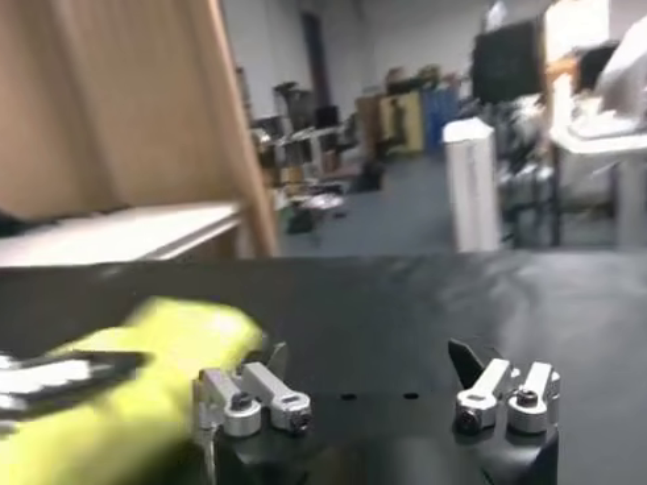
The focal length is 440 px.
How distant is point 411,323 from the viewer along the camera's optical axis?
0.470 metres

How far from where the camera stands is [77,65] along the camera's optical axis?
1.503 metres

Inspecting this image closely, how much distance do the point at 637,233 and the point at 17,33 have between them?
249.1cm

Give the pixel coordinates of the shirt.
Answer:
(141, 388)

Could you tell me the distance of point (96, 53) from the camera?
1472mm

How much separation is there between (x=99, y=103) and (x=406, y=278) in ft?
4.486

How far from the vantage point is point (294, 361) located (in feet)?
1.305

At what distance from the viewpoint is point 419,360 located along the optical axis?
398 millimetres

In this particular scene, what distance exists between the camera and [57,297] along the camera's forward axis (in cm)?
53.6

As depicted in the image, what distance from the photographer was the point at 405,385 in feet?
1.187

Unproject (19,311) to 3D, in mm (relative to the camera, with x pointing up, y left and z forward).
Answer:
(-77, 338, 499)

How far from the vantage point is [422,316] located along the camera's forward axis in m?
0.488

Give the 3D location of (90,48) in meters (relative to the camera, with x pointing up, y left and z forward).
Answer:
(0.640, 0.767, 1.478)

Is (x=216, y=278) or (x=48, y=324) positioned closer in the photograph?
(x=48, y=324)

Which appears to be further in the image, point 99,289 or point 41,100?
point 41,100

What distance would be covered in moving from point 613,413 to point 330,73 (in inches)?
206.75

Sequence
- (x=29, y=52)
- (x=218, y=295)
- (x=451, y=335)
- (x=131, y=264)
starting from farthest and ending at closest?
(x=29, y=52) → (x=131, y=264) → (x=218, y=295) → (x=451, y=335)

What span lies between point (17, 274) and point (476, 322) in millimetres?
601
